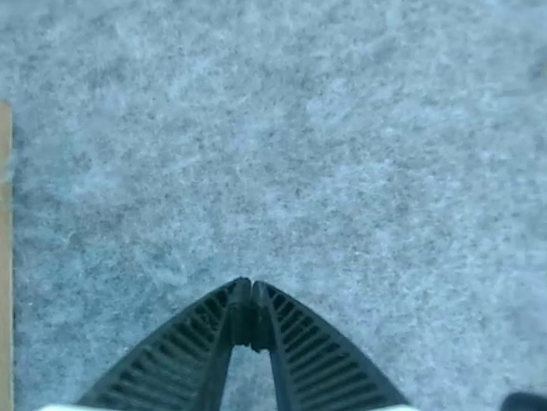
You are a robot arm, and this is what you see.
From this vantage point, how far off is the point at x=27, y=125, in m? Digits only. 0.155
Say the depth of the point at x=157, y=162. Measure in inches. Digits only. 5.8
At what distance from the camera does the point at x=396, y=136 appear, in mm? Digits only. 142
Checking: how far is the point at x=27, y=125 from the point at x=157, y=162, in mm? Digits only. 52
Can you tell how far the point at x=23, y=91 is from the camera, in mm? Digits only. 157
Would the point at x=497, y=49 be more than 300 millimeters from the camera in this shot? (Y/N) N
